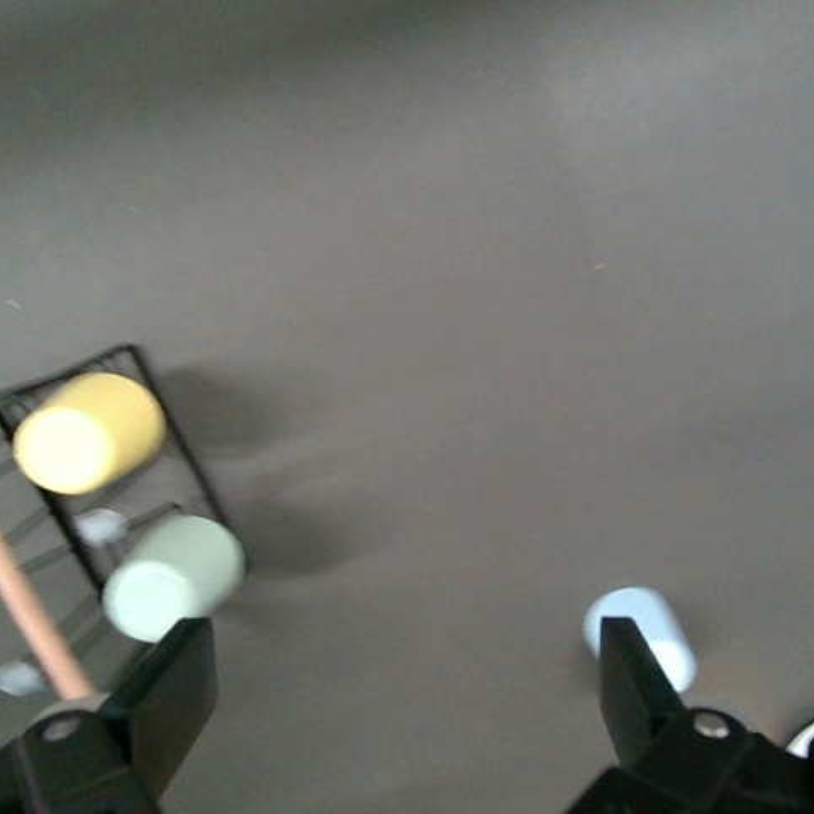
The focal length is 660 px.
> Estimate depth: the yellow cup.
429 millimeters
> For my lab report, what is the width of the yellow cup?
75 millimeters
